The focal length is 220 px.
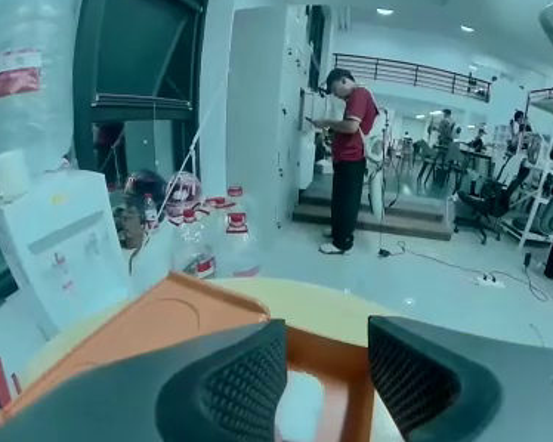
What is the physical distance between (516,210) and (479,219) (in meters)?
0.940

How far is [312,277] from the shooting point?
5.150 ft

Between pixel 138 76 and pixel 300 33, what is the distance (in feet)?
4.366

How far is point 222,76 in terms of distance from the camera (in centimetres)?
150.5

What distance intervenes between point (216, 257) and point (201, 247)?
15.1cm

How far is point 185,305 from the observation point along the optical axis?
0.751 feet

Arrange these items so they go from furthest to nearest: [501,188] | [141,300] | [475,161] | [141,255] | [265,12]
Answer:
[475,161]
[501,188]
[265,12]
[141,255]
[141,300]

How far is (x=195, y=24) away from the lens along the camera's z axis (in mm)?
1348

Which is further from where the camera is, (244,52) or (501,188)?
(501,188)

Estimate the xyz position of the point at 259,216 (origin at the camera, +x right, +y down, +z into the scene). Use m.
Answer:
(-0.140, -0.036, 1.840)

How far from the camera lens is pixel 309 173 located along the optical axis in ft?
8.966

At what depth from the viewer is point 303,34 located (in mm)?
1619

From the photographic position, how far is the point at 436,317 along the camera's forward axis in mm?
1121

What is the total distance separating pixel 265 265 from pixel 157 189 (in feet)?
3.296

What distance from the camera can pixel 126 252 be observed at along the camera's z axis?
108.2cm

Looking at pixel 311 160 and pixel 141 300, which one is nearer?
pixel 141 300

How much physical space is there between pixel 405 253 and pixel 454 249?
612 millimetres

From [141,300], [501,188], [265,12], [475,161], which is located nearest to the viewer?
[141,300]

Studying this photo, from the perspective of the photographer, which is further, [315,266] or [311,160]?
[311,160]

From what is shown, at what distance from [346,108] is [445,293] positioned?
1.523m

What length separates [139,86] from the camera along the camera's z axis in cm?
142.4

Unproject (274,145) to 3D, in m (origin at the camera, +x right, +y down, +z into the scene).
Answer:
(-0.026, -0.551, 1.592)

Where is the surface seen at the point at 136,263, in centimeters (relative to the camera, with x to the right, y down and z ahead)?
(-70.4, 21.4, 106.4)
